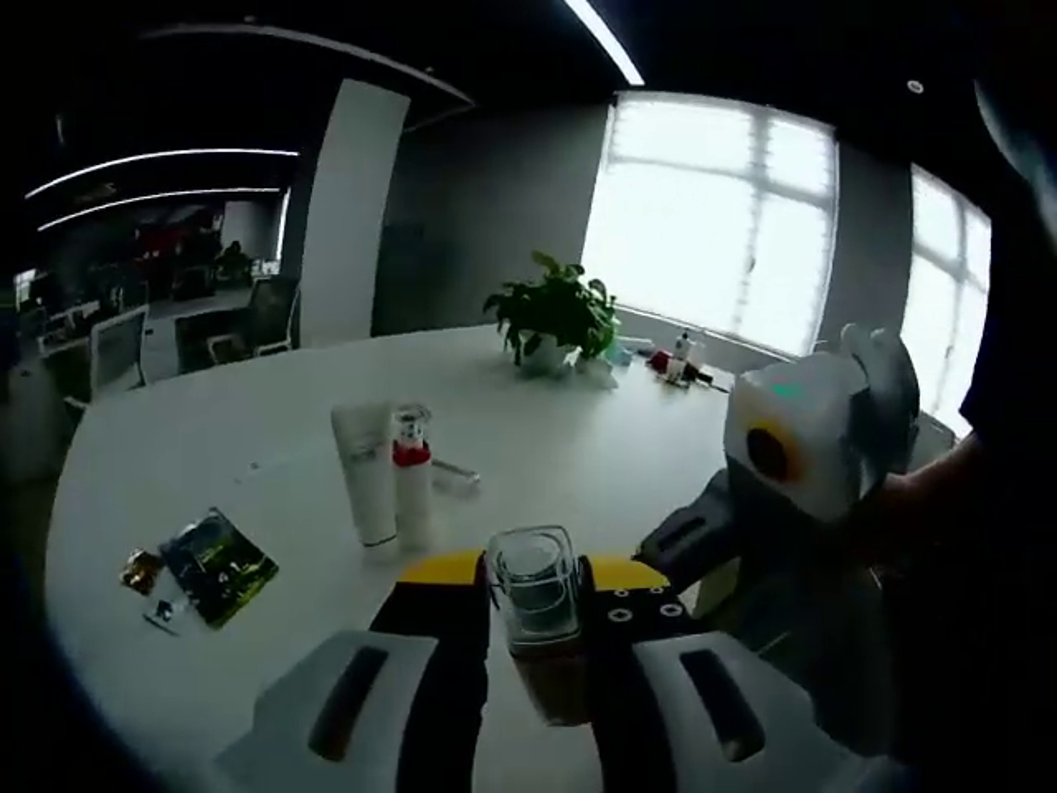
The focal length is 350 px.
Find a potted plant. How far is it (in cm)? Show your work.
Position in the image: (552, 314)
Endpoints: (516, 280), (594, 358)
Span in pixels = sqrt((594 - 516)^2 + (358 - 280)^2) = 110 px
Physical span ≈ 33.9 cm
Depth = focal length * physical span / span in pixels = 350 * 33.9 / 110 = 107.9 cm
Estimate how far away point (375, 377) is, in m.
0.817
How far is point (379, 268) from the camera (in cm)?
349.1
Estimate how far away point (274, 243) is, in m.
3.927
